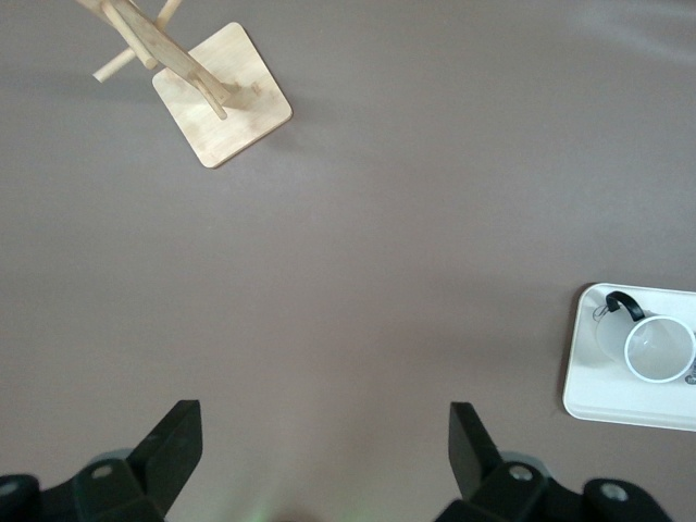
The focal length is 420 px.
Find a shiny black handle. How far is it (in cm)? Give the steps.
Pixel: (614, 298)
Endpoints: (606, 298), (643, 312)
Size in the image = √((643 − 606)² + (312 − 298)²) = 40 px
Actual size ≈ 5.2 cm
Distance from the camera = focal length × actual size ÷ size in the image = 420 × 5.2 ÷ 40 = 54.6 cm
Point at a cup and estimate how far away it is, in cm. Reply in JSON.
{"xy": [656, 345], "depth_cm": 62.9}
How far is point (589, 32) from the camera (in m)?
0.606
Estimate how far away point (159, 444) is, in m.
0.120
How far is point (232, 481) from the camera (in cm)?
71.0
